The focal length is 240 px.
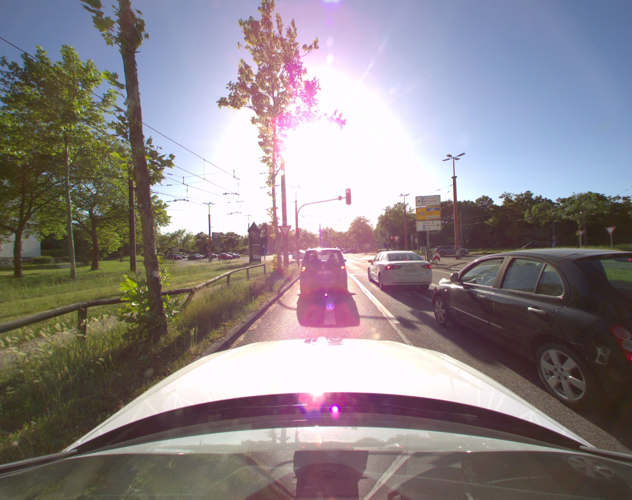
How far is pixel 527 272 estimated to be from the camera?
311cm

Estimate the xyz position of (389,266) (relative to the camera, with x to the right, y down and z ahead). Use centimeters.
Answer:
(243, 64, 838)

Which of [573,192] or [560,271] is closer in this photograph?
[560,271]

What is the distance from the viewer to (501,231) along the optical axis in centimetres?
6211

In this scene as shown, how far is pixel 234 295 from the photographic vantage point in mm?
6473

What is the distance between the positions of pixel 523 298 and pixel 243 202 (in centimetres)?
2260

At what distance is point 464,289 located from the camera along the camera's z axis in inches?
155

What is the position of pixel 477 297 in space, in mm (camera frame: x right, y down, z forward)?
(2383, 728, 3588)

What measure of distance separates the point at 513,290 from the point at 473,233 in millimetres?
73364

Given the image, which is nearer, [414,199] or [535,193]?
[414,199]

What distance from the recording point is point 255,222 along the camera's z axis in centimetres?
3088

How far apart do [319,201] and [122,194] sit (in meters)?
20.7

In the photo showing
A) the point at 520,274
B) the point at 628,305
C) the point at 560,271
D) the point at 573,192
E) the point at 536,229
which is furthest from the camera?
the point at 536,229

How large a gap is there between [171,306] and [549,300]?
5.01 metres

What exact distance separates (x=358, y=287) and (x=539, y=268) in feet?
22.8

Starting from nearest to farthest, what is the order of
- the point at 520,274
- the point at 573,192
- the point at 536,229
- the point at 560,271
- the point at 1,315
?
the point at 560,271 → the point at 520,274 → the point at 1,315 → the point at 573,192 → the point at 536,229

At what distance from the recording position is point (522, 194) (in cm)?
6310

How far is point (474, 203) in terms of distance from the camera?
66.9 metres

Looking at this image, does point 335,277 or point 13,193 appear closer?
point 335,277

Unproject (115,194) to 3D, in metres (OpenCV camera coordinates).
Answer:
(-18.34, -4.81, 21.21)

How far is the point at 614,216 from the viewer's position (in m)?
48.3

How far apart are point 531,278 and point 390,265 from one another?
5.45 m

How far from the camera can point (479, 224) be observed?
58396mm
